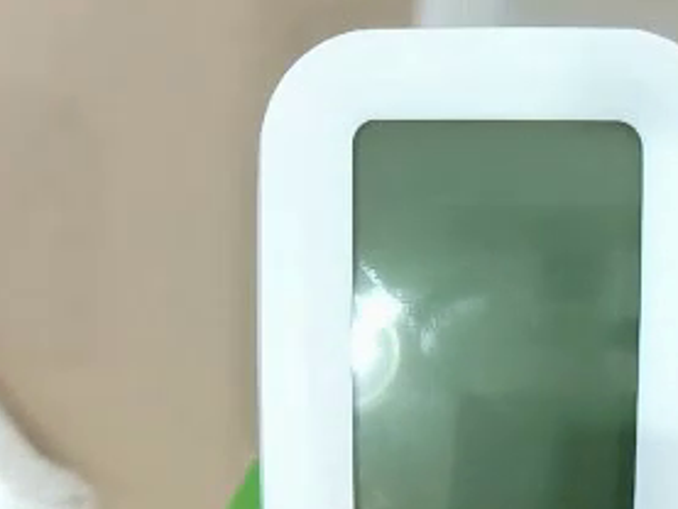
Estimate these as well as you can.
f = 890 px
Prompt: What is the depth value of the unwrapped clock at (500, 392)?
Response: 10.8 cm.

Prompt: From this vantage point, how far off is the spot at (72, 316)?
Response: 47.9 cm.

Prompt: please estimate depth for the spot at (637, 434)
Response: 10.4 cm.

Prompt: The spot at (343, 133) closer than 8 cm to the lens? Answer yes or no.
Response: No.

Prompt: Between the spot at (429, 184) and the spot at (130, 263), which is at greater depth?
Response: The spot at (130, 263).

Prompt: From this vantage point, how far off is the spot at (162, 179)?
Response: 45.9 cm.

